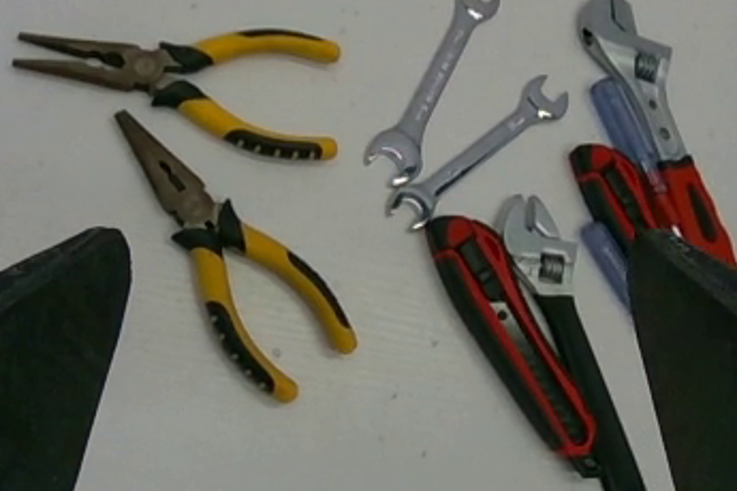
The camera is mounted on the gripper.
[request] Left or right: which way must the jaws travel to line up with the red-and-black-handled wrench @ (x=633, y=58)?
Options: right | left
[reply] right
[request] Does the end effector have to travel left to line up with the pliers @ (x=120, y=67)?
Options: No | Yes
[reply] Yes
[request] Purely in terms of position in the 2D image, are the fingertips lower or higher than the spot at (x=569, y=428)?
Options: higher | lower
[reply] higher
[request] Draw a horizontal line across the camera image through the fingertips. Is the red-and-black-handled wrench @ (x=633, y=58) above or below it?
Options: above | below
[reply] above
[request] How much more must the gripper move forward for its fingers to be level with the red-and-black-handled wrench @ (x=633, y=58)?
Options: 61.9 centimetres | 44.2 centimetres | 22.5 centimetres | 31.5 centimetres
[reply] 31.5 centimetres
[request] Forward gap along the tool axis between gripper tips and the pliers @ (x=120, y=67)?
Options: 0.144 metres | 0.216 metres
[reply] 0.216 metres
